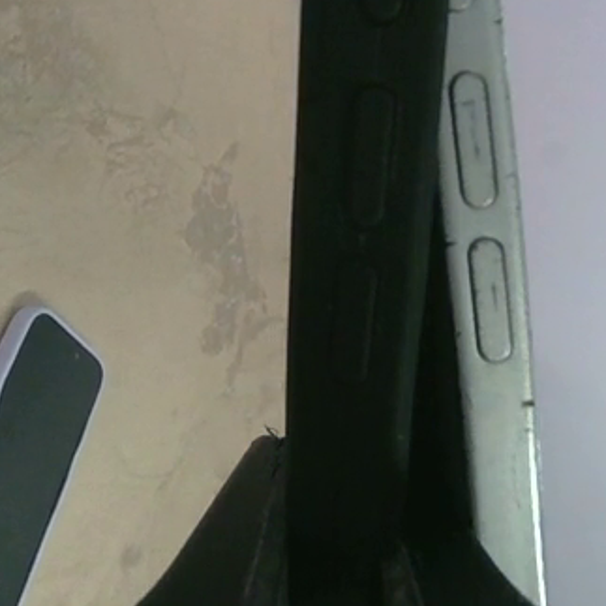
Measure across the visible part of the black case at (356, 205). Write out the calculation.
Physical size ~ 1.1 cm
Edges: (294, 201), (430, 210)
Size in the image = sqrt((430 - 294)**2 + (210 - 201)**2) = 136 px
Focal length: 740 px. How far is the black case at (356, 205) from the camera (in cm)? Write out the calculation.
Depth = focal length * physical size / size in the image = 740 * 1.1 / 136 = 6.0 cm
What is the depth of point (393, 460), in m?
0.063
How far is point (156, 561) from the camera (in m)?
0.478
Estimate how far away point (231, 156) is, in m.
0.600
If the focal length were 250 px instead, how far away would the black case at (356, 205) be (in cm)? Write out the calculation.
Depth = focal length * physical size / size in the image = 250 * 1.1 / 136 = 2.0 cm
